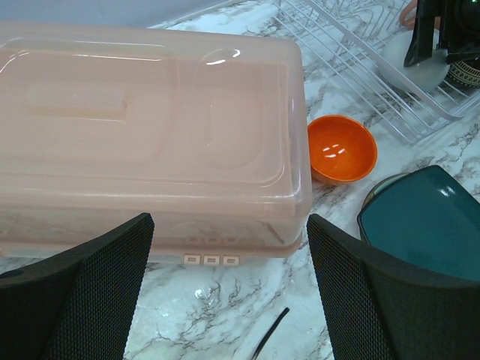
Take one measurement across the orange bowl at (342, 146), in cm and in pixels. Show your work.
Actual size ~ 10.5 cm
Edge pixels: (340, 114), (345, 183)
Size in the image = sqrt((345 - 340)**2 + (183 - 114)**2) = 69 px
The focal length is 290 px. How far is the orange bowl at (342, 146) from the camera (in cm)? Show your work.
Depth = focal length * actual size / size in the image = 290 * 10.5 / 69 = 44.1 cm
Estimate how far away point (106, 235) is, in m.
0.11
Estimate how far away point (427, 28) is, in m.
0.41
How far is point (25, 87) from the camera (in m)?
0.26
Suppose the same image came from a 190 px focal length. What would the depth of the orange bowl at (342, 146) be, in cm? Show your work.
Depth = focal length * actual size / size in the image = 190 * 10.5 / 69 = 28.9 cm
